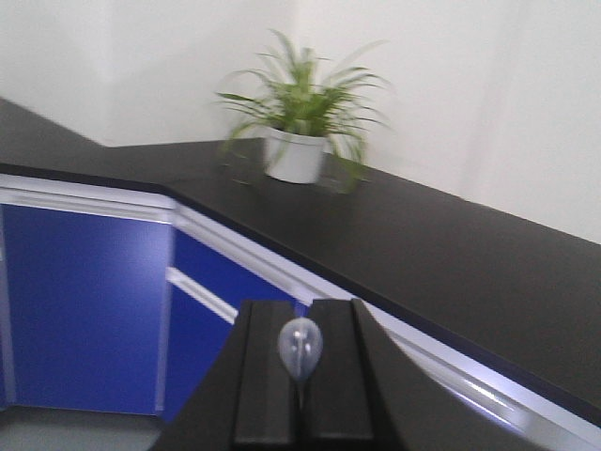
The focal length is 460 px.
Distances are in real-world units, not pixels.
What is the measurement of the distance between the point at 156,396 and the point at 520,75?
128.4 cm

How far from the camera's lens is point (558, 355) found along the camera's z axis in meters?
0.65

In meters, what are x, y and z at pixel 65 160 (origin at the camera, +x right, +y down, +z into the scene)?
(-0.539, -0.118, 1.076)

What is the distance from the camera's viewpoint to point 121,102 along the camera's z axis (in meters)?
1.24

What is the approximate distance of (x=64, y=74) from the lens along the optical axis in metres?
1.23

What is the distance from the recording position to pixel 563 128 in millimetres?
1194

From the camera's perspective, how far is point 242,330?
104 millimetres

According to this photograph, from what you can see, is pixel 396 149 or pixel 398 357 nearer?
pixel 398 357

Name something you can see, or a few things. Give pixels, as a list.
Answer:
- transparent chemical (301, 346)

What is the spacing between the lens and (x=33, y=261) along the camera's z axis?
1.06 m

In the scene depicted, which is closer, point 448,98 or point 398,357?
point 398,357

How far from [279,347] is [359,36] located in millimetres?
1515

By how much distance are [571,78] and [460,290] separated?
0.72 meters

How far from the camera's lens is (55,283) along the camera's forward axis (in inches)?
42.70

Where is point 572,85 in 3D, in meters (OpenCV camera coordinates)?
(0.677, -0.312, 1.163)

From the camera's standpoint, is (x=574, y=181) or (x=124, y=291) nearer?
(x=124, y=291)

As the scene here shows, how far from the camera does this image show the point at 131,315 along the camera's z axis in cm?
113.2

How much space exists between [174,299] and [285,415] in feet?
3.51
